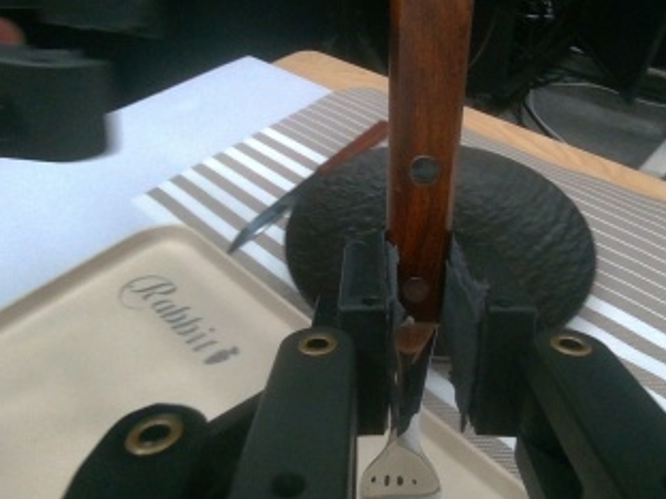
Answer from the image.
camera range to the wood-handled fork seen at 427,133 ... 7.8cm
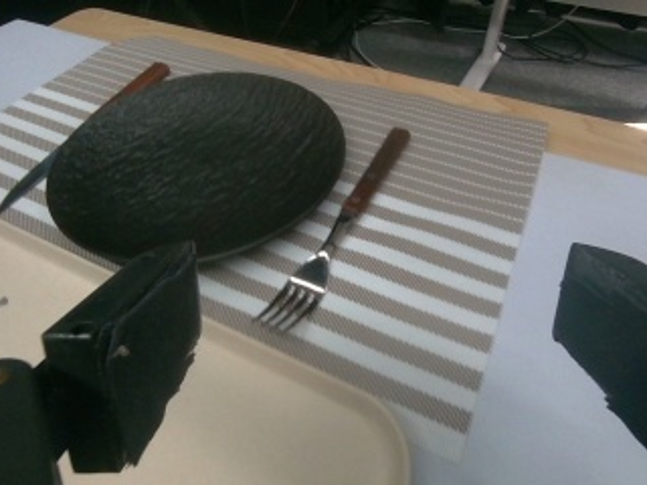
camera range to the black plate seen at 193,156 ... 33.4cm
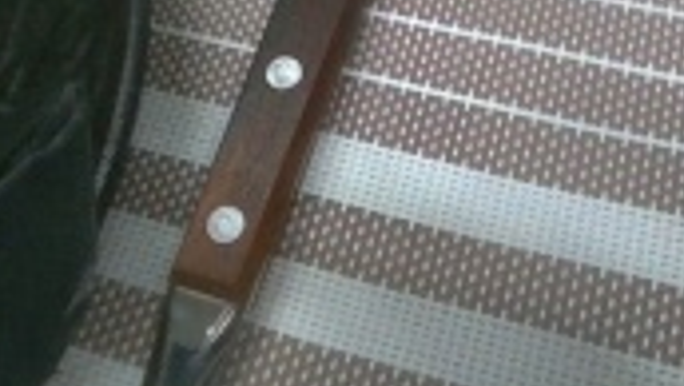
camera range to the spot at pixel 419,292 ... 13.7cm
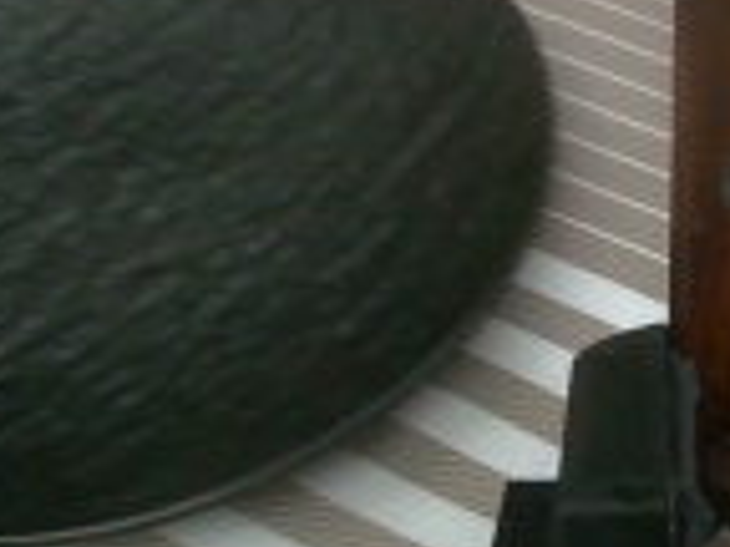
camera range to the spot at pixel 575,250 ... 26.6cm
